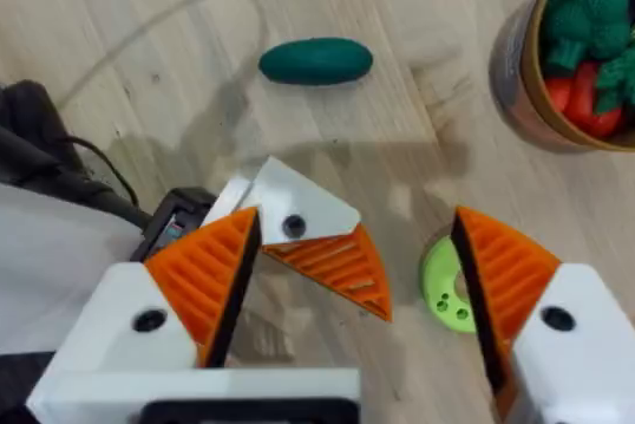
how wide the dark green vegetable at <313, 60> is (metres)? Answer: 0.035 metres
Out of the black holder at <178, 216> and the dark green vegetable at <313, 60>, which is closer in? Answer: The black holder
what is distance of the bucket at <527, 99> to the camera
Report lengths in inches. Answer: 11.8 inches
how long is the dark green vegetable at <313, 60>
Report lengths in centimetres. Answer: 9.0 centimetres
